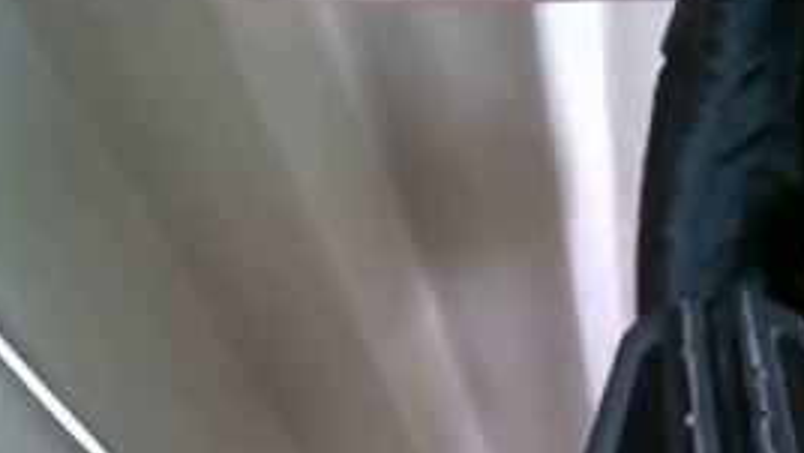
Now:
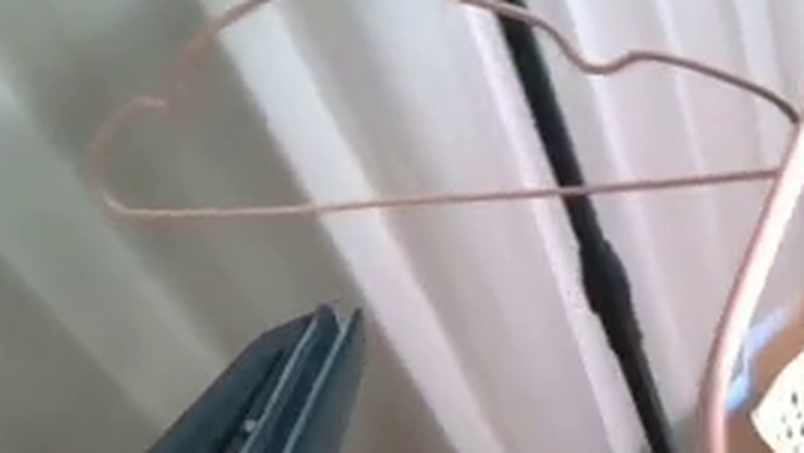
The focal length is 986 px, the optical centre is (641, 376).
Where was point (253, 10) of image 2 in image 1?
out of view
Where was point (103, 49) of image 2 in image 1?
out of view
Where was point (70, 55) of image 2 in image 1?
out of view
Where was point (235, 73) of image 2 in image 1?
out of view
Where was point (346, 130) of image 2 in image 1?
out of view
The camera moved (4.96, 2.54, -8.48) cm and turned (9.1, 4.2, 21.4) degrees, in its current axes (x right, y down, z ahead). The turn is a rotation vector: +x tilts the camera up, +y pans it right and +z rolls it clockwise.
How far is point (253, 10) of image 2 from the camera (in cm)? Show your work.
Match in image 1: out of view, so can't triangulate
Depth ≈ 77.4 cm
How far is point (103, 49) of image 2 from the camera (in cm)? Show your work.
Match in image 1: out of view, so can't triangulate
Depth ≈ 68.0 cm
